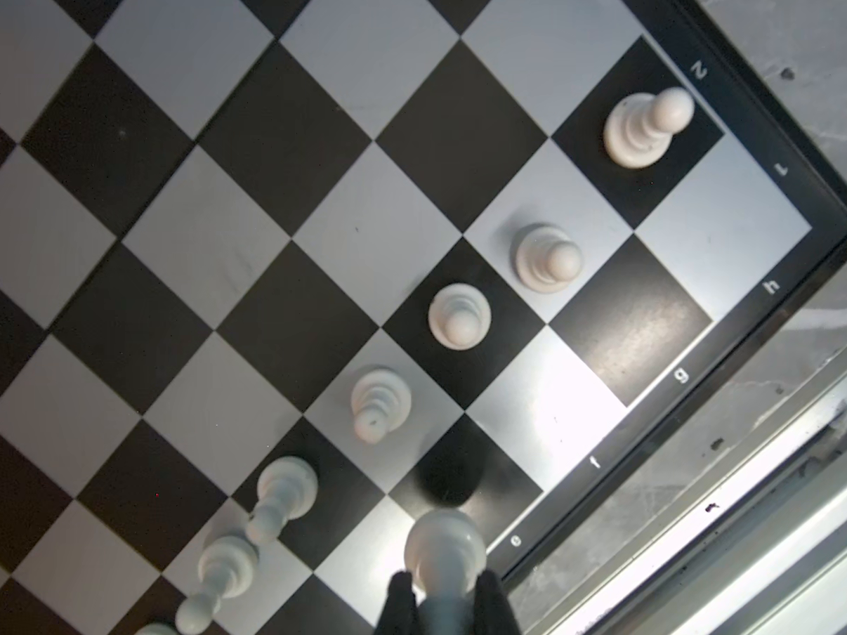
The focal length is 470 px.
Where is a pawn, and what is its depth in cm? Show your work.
Pixel: (643, 122)
Opposite edges: (614, 160), (675, 87)
Span in the image = sqrt((675 - 614)^2 + (160 - 87)^2) = 95 px
Physical span: about 2.1 cm
Depth = focal length * physical span / span in the image = 470 * 2.1 / 95 = 10.4 cm
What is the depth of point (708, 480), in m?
0.172
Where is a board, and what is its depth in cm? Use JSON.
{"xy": [161, 164], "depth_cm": 12.2}
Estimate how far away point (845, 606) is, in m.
0.163
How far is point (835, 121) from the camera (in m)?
0.135
